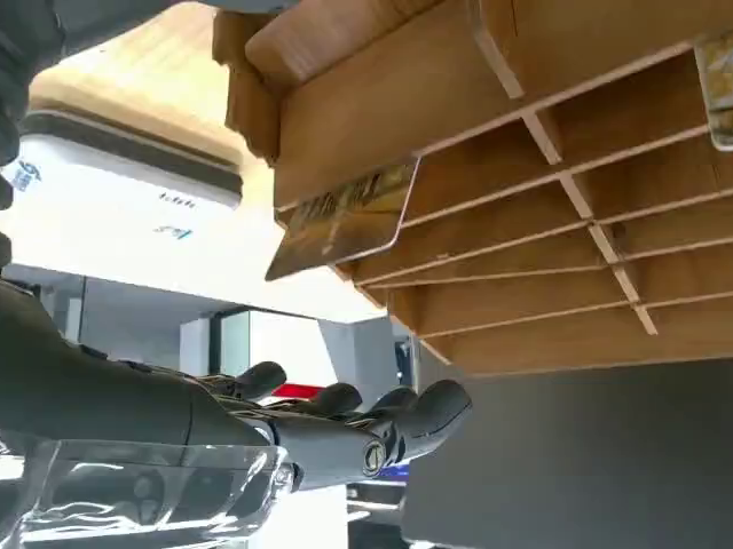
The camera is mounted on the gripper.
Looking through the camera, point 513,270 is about 200 mm away.
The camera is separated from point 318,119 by 187 mm.
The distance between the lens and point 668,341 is 211 mm.
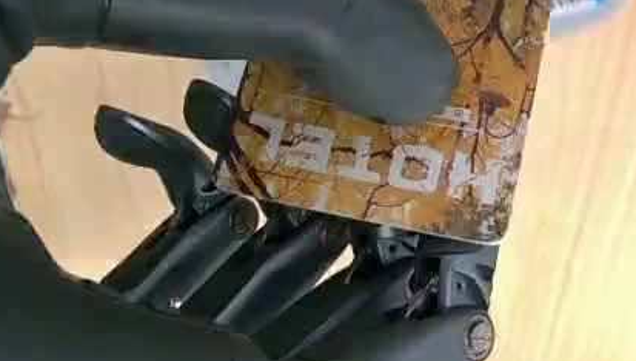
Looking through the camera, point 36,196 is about 225 mm away.
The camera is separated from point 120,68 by 205 mm.
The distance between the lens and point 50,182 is 223 mm.
